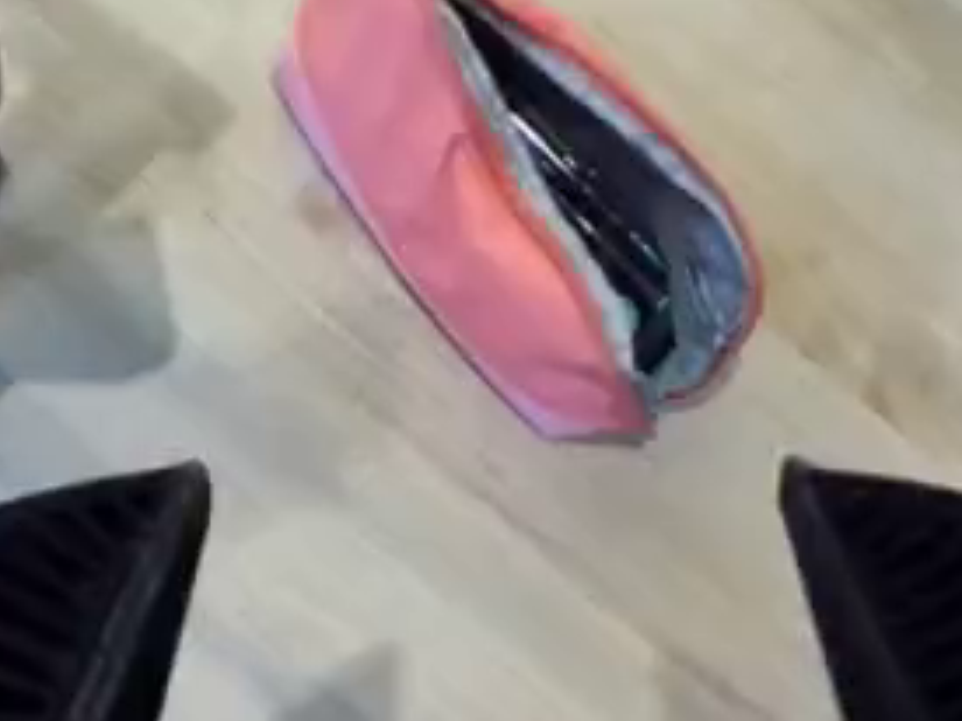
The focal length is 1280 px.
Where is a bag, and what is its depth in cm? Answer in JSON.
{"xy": [536, 201], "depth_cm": 47.3}
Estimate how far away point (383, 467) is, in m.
0.519
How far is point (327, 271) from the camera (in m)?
0.535
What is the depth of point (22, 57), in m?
0.544
